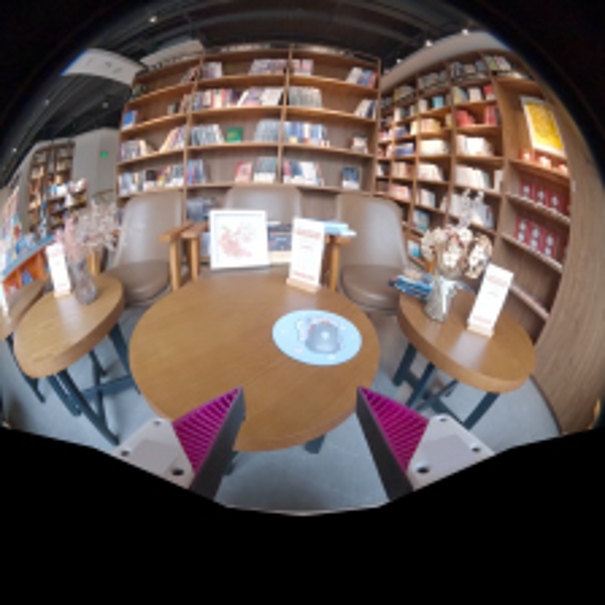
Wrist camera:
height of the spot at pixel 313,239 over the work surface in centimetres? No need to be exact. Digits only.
16
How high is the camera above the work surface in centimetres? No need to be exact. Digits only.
32
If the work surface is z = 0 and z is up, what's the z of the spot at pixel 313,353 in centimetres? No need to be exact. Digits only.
0
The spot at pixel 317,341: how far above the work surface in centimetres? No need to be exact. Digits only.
2
